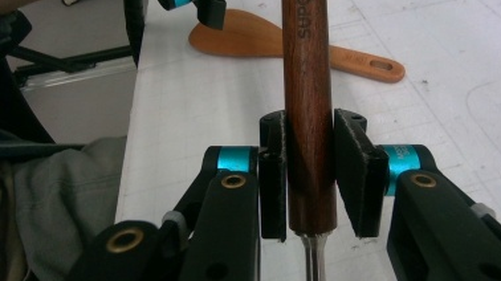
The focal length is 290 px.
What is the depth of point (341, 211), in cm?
18.7
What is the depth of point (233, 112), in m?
0.247
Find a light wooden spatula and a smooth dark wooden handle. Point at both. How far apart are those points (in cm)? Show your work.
Light wooden spatula: at (248, 37), depth ≈ 29.9 cm
Smooth dark wooden handle: at (313, 220), depth ≈ 9.1 cm
Gap in the image plane ≈ 12.8 cm
Depth gap = 29.9 − 9.1 = 20.8 cm
Straight-line distance = √(gap in the image plane² + depth gap²) = √(12.8² + 20.8²) = 24.4 cm
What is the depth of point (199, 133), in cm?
23.8
